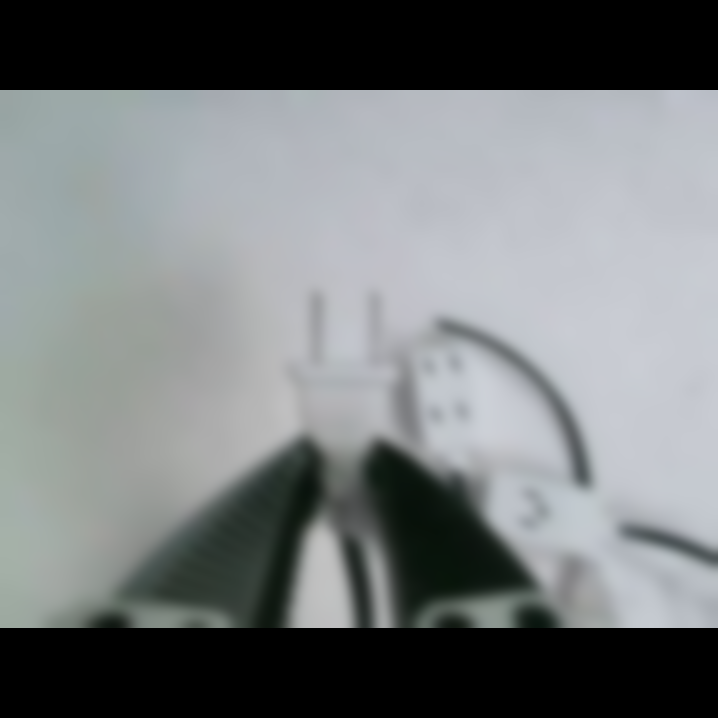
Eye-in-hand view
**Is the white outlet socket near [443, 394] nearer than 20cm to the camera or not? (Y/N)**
N.

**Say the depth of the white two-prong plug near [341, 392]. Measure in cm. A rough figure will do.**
Estimated at 12cm.

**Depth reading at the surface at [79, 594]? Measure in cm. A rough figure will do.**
Estimated at 27cm.

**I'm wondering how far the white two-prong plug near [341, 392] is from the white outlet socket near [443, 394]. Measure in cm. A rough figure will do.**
About 14cm, straight-line.

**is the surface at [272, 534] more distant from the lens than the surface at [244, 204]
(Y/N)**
N.

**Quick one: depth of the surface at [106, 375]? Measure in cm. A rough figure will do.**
About 28cm.

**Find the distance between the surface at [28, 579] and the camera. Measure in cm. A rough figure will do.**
Roughly 27cm.

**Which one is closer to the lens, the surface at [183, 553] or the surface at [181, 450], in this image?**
I'd say the surface at [183, 553].

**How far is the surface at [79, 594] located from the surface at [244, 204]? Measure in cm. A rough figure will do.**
The distance is about 23cm.

